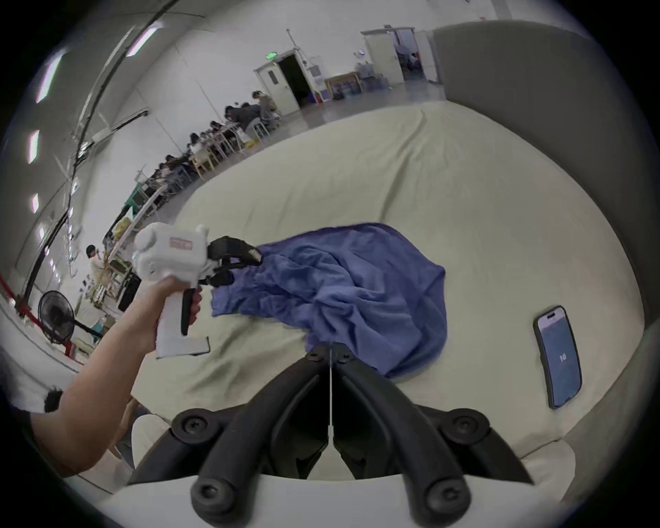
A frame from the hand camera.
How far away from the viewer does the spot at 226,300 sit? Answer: About 41.2 cm.
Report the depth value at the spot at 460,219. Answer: Approximately 32.4 cm.
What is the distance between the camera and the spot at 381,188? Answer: It's roughly 44.7 cm from the lens.
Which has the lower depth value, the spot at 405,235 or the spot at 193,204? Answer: The closer one is the spot at 405,235.
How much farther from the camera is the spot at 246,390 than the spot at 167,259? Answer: The gap is 7.2 cm.
